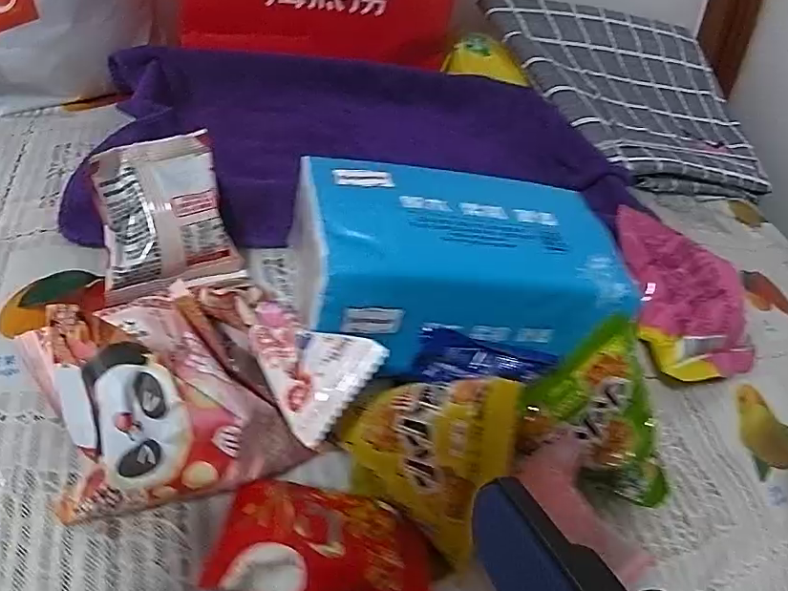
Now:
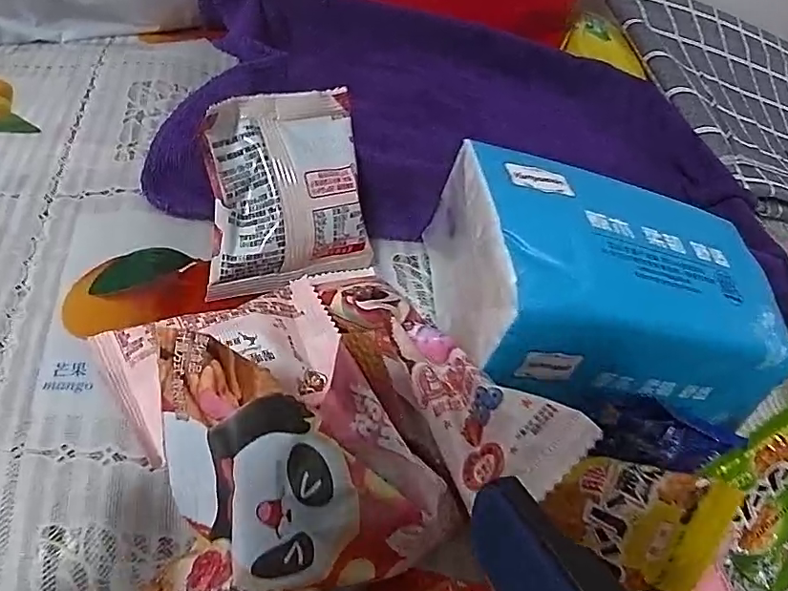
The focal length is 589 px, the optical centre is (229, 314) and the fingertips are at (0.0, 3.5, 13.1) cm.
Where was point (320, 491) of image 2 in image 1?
[159, 406]
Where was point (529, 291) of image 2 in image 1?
[337, 260]
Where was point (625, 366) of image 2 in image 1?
[447, 315]
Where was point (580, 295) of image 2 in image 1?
[386, 259]
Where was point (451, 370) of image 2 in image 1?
[285, 331]
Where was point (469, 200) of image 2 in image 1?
[304, 202]
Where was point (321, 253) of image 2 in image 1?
[193, 260]
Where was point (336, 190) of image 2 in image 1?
[199, 209]
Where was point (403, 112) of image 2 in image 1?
[284, 145]
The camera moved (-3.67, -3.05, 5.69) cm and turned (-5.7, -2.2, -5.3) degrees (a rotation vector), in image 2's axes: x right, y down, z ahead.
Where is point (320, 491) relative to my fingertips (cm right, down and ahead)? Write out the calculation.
Same point in image 1: (159, 406)
Lens distortion: small
Without the rotation = (159, 406) rotated by (5.7, 2.2, 5.3) degrees = (177, 341)
Parallax in y = 341 - 491 = -150 px
Pixels from centre = 341 - 314 = 27 px
Depth = (focal length · move down - pixels from centre · move ahead) / parallax = (589 · (-3.05) - 27 · 5.69) / (-150) = (-1796.45 - 153.63) / (-150) = -1950.08 / (-150) = 13.0 cm
Right of the camera ≈ 2.1 cm
Down from the camera ≈ 4.1 cm
Offset = (right, down, depth) - fingertips = (2.1, 4.1, 13.0) - (0.0, 3.5, 13.1) = (2.1, 0.6, -0.1) cm
Between the fingers? maybe
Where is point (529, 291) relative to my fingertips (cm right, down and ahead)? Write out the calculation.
Same point in image 1: (337, 260)
Lens distortion: too large to triangulate
Depth ≈ 15.5 cm
Right of the camera ≈ 8.7 cm
Down from the camera ≈ -0.7 cm
Offset = (right, down, depth) - fingertips = (8.7, -0.7, 15.5) - (0.0, 3.5, 13.1) = (8.7, -4.2, 2.4) cm
Between the fingers? no
